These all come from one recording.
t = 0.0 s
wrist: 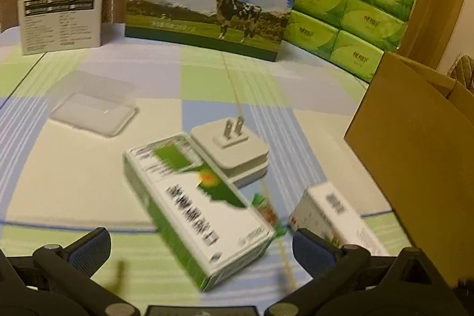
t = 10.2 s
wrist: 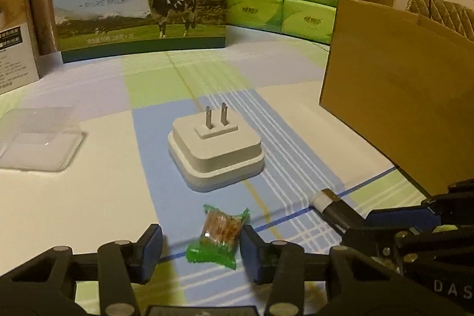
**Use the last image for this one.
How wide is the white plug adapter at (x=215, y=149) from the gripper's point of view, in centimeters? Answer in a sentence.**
I'd put it at 6.3 centimeters.

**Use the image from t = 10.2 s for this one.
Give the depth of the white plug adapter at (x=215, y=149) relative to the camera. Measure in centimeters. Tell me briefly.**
Looks like 18.9 centimeters.

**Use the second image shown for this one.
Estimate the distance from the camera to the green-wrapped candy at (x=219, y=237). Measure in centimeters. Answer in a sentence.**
It's roughly 15.5 centimeters from the lens.

